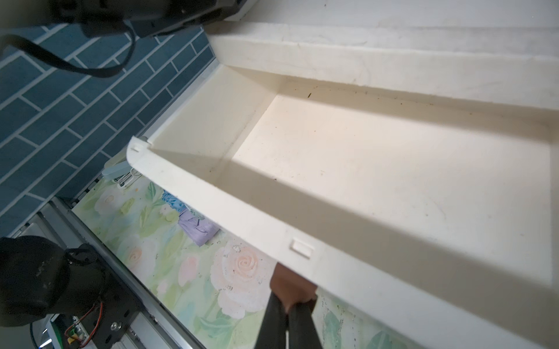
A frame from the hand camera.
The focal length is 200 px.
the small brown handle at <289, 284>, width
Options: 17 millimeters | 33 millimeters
17 millimeters

